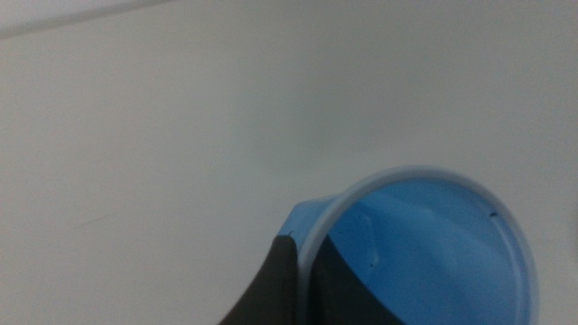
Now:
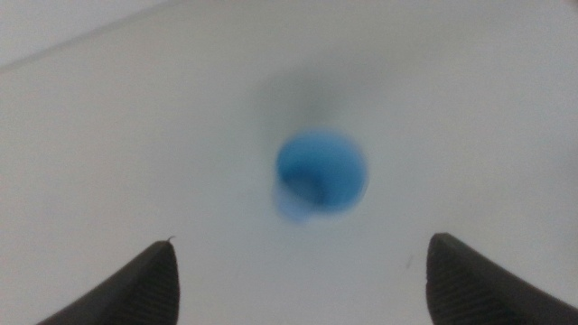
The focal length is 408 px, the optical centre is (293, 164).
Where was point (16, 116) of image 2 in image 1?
[220, 61]
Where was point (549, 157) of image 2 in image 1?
out of view
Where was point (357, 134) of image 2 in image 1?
out of view
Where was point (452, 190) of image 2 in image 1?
out of view
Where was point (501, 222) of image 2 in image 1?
out of view
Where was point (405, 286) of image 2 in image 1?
out of view
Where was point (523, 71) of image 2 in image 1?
out of view
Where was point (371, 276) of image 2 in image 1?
out of view
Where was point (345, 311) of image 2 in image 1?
out of view
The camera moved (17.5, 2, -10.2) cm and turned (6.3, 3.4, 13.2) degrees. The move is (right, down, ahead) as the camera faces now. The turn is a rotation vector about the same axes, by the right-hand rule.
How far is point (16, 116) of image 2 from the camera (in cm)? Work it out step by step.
Match in image 1: (220, 61)
Lens distortion: small
Corrected for the turn = (220, 61) rotated by (-6.3, -3.4, -13.2) degrees = (180, 128)
Shift in x = 180 − 16 = 164 px
Pixels from centre = 180 − 293 = -113 px
Depth = (focal length × move right − pixels from centre × move ahead) / shift = (408 × 17.5 − (-113) × (-10.2)) / 164 = (7140 − 1152.6) / 164 = 5987.4 / 164 = 36.5 cm
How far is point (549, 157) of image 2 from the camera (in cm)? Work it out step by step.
Match in image 1: out of view, so can't triangulate
Depth by eye ≈ 41.9 cm
